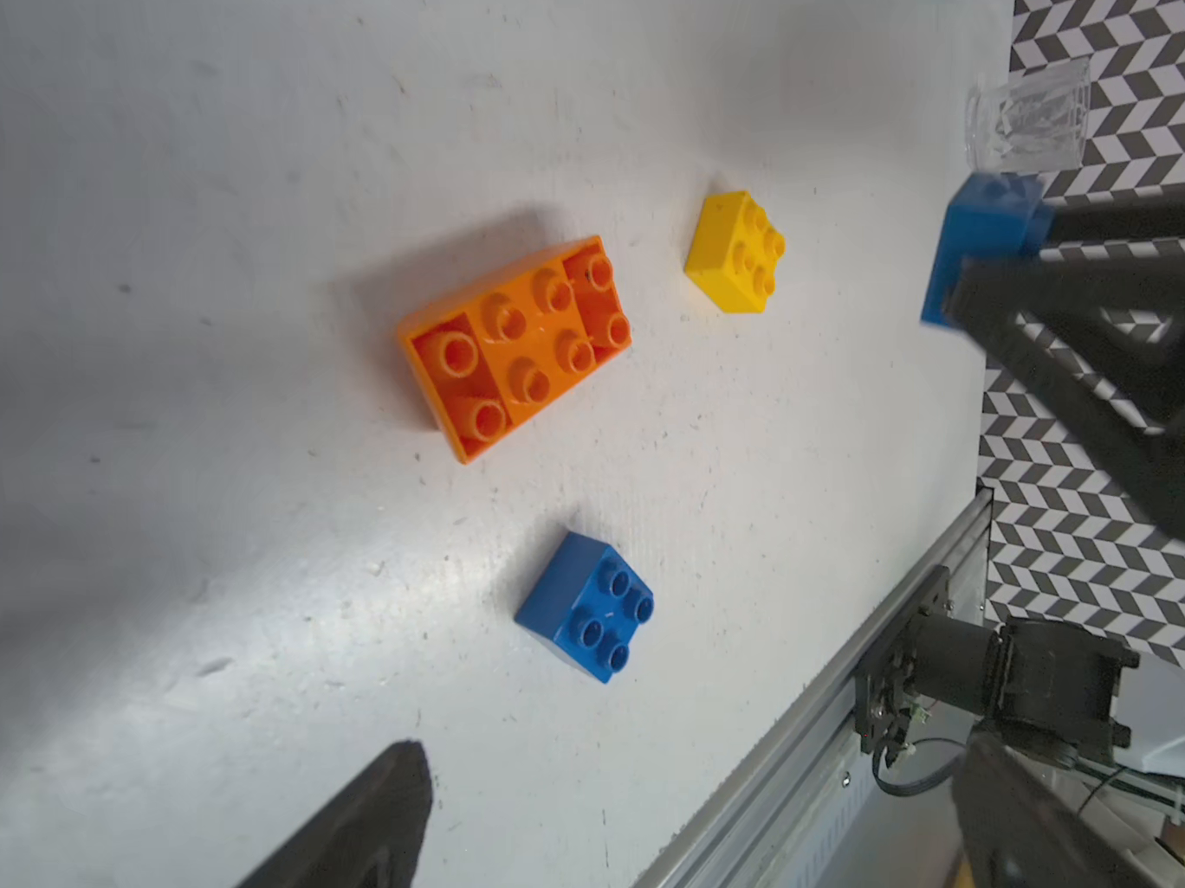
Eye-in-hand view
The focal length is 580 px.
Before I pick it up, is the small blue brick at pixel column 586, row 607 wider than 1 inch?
Yes
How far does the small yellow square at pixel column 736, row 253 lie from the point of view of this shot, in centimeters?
21.9 centimeters
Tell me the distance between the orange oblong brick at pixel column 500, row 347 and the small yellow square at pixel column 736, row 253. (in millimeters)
109 millimeters
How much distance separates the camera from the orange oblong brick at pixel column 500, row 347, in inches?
5.8 inches
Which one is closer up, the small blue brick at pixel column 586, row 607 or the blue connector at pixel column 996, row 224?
The blue connector
